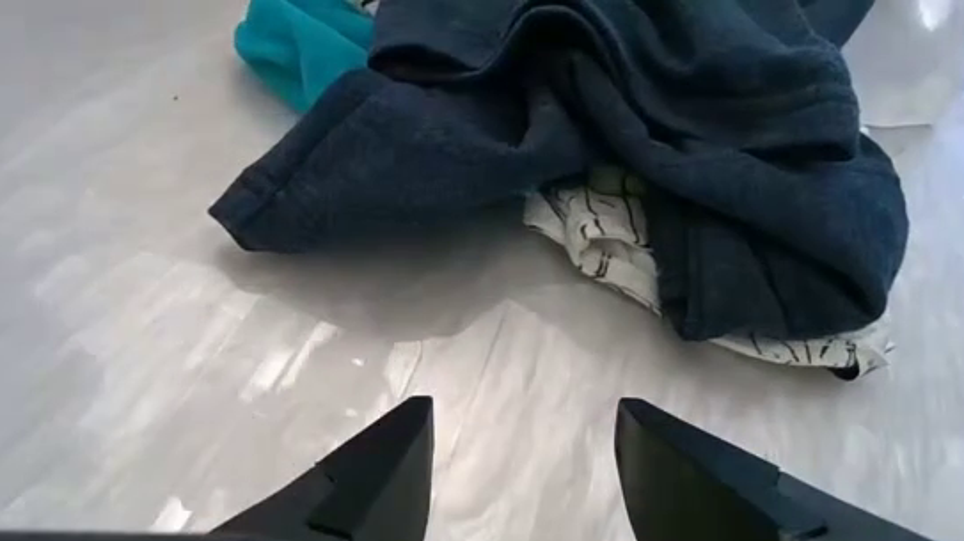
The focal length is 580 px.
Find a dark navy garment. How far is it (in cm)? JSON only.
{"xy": [629, 144], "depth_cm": 18.5}
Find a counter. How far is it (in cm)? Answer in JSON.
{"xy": [116, 355], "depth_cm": 15.1}
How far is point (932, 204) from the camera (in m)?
0.30
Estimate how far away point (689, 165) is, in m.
0.18
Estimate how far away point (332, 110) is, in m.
0.16
